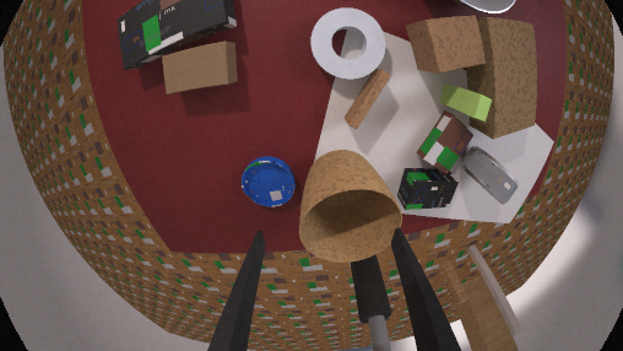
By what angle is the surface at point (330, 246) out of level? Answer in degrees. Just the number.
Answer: 88
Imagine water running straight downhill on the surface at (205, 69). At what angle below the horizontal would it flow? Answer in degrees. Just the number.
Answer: 0
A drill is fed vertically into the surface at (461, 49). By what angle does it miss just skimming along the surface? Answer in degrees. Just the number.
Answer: 90
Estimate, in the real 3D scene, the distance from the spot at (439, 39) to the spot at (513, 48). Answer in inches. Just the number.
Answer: 4
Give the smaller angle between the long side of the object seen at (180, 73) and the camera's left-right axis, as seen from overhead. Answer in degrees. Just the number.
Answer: 0
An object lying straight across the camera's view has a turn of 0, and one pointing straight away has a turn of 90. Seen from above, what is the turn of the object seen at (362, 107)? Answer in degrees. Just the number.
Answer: 62
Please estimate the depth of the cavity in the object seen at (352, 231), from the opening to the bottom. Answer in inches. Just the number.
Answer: 3
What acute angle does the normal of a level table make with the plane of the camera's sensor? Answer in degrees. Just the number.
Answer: 59
